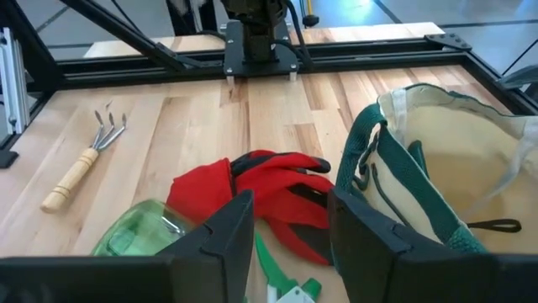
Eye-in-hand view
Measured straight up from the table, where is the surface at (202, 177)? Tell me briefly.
Its height is 1.9 inches.
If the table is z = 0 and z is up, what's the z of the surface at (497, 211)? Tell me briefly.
It's 2.6 inches up.
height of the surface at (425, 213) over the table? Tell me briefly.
Its height is 5.2 inches.
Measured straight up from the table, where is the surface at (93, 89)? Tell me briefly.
It's 0.0 inches up.
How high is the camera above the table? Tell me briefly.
It's 10.3 inches up.
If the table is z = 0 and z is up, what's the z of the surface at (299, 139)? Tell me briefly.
Its height is 0.0 inches.
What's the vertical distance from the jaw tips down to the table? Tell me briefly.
I'd estimate 6.6 inches.
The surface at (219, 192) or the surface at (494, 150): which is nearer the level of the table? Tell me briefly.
It's the surface at (219, 192).
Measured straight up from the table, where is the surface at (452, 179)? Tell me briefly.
It's 2.8 inches up.
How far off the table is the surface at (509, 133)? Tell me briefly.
It's 5.1 inches up.
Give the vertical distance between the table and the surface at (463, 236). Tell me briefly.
Its height is 5.9 inches.
